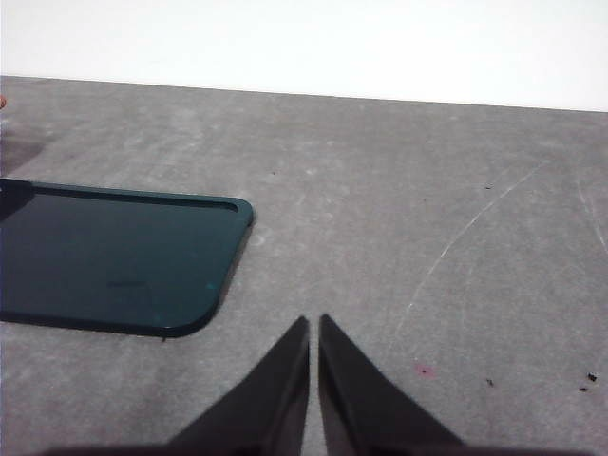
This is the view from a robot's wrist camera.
Q: How much is the distance from the spot at (128,133) to the spot at (494,231)?
Options: 435 mm | 908 mm
A: 435 mm
Q: How much is the distance from the spot at (248,355) to the spot at (312,238)?
Options: 279 mm | 605 mm | 59 mm | 128 mm
A: 128 mm
Q: How much is the distance from the spot at (237,341) to the spot at (69,265)?
Options: 352 mm | 148 mm | 228 mm
A: 148 mm
Q: Is the spot at (184,47) further away from the camera than the spot at (128,133)?
Options: Yes | No
A: Yes
Q: Is the spot at (494,231) or the spot at (69,265) the nearer one?
Options: the spot at (69,265) | the spot at (494,231)
A: the spot at (69,265)
Q: Is the spot at (248,355) in front of the spot at (312,238), as seen from the camera?
Options: No | Yes
A: Yes
